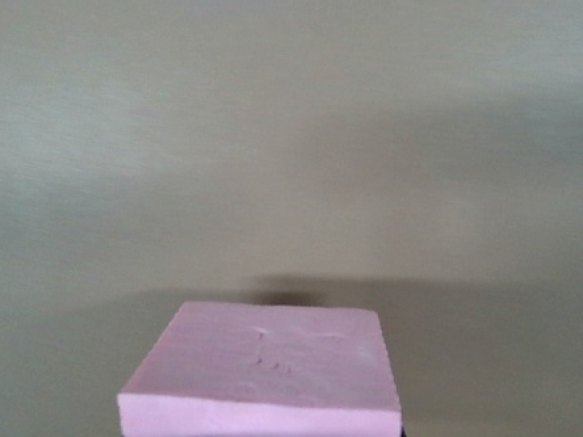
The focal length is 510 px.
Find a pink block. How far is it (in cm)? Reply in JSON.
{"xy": [260, 411], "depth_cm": 11.6}
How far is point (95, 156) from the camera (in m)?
0.200
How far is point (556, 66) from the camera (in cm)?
18.6
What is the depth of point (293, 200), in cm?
20.0
